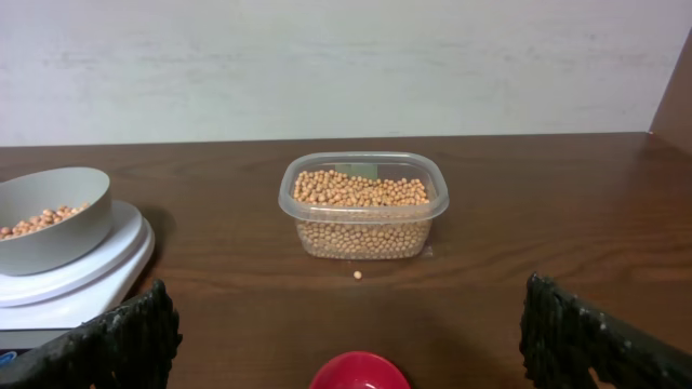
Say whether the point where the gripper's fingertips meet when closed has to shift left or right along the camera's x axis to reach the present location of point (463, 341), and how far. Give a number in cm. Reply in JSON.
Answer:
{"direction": "right", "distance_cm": 9.4}

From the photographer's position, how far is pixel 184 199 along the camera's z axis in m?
0.46

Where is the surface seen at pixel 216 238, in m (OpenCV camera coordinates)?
(-0.139, 0.050, 0.387)

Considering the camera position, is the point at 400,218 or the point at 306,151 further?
the point at 306,151

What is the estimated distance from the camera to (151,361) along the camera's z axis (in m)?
0.09

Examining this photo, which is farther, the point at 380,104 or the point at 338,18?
the point at 380,104

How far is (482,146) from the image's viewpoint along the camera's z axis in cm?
59.0

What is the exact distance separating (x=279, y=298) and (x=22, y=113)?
1.930ft

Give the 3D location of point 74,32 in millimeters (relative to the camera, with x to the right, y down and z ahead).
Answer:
(-400, -238, 518)

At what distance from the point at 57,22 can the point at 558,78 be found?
78.7 centimetres

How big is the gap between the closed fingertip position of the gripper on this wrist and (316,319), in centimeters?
21.1

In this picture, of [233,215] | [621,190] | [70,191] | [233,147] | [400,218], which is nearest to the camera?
[400,218]

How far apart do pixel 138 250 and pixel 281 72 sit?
1.145 feet

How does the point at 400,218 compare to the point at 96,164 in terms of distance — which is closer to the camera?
the point at 400,218

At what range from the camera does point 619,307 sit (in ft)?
0.97

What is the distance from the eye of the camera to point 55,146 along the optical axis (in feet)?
2.00

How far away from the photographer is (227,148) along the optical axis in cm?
59.4

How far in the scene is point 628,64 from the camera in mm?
580

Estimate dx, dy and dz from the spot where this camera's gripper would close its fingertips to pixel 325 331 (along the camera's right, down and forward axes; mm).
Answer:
(-13, 77, 188)

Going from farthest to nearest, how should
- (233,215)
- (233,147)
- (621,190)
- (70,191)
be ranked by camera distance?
(233,147) → (621,190) → (233,215) → (70,191)

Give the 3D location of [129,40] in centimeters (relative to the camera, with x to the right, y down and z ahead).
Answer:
(-32.3, -23.0, 52.6)

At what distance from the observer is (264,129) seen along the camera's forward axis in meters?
0.61

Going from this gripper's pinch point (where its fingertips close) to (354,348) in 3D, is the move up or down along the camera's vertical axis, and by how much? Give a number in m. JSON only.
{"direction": "down", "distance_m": 0.085}

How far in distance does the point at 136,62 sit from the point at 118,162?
162 millimetres

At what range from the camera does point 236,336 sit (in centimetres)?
28.0

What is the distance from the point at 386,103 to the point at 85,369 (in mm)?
573

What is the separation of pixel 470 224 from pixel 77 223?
0.38 meters
